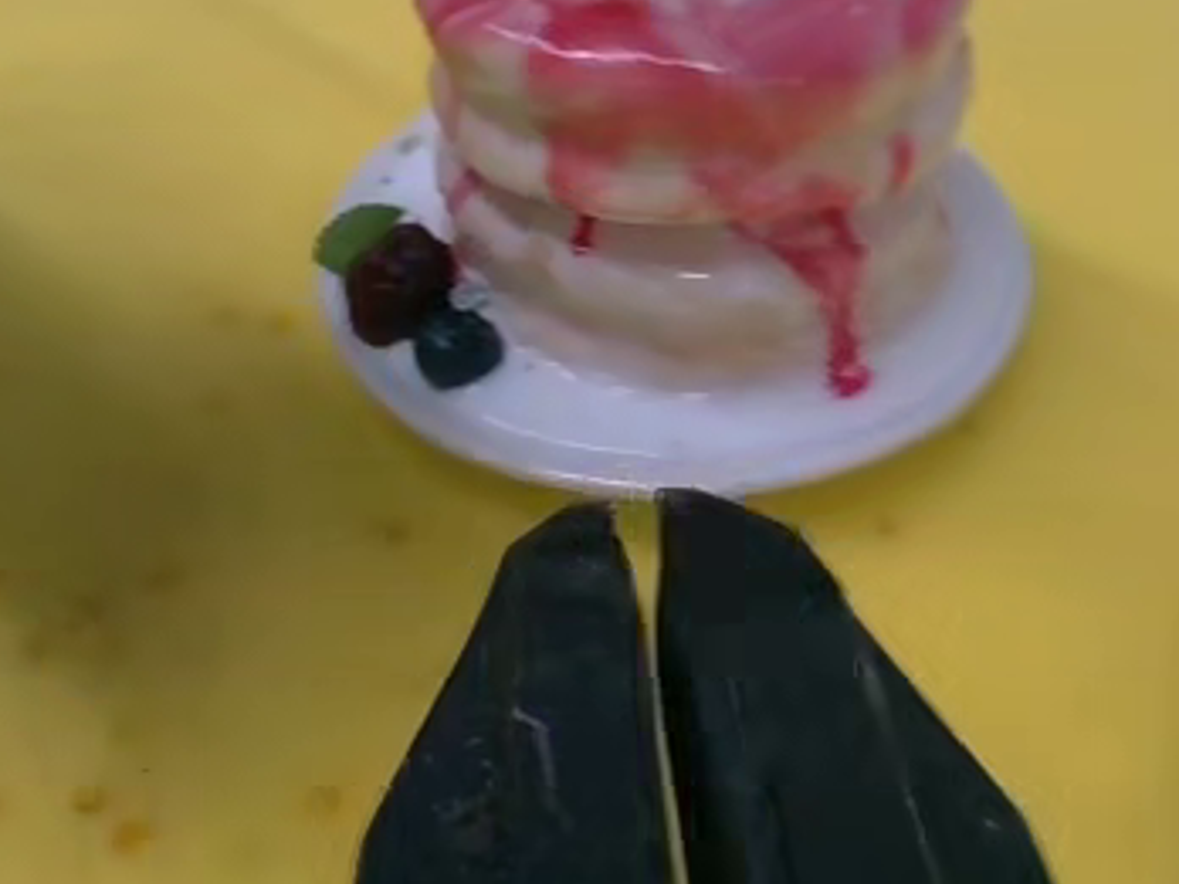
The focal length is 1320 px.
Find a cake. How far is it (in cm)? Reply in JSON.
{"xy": [699, 110], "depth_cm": 17.7}
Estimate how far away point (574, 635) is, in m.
0.078
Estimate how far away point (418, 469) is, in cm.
21.6
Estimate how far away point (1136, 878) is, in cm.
16.0
